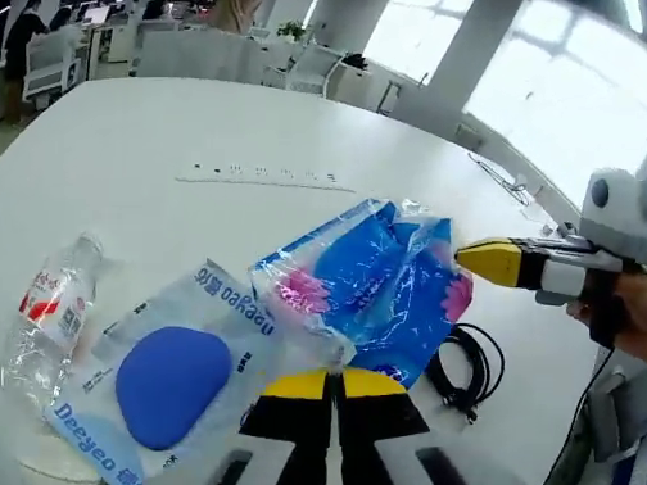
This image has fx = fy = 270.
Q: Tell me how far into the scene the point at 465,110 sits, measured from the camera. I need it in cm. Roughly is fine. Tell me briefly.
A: 230 cm.
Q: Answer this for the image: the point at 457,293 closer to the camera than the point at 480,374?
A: yes
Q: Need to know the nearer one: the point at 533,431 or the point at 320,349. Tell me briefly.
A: Looks like the point at 320,349.
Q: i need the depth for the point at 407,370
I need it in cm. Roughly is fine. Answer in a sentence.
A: That's 12 cm.
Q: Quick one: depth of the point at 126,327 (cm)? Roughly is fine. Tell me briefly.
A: Maybe 17 cm.
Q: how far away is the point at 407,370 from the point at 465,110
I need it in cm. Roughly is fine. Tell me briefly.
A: Somewhere around 298 cm.
